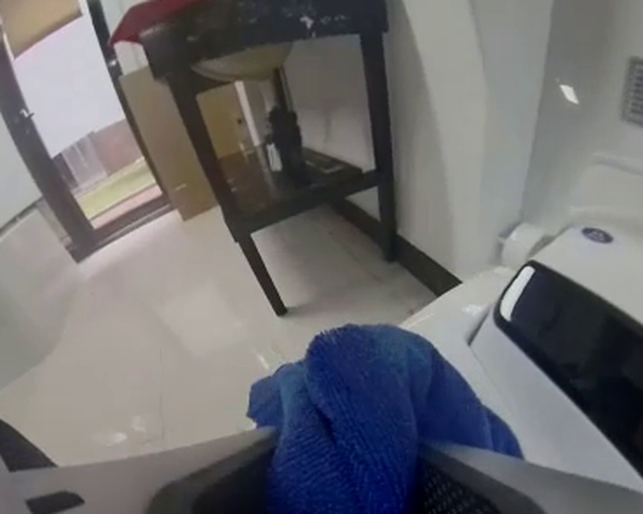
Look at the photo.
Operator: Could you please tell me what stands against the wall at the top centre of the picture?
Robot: It is a dark-framed stand with legs and a lower shelf, with a rounded basin under its top.
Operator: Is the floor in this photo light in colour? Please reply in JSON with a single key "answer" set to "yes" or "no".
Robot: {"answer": "yes"}
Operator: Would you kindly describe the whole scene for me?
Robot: A gripper holds a crumpled blue cloth in a room with a shiny, pale floor. A dark-framed stand is set against a white wall, and a smooth white fixture with a glossy black panel is on the right. At the upper left, a glass door looks out onto a patch of grass.
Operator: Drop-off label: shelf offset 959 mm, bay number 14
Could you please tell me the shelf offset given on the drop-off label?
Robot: The shelf offset on the label is 959 mm.
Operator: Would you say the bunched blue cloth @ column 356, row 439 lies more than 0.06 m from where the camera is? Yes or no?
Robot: yes
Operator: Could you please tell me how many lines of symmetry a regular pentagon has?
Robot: A regular pentagon has five lines of symmetry.
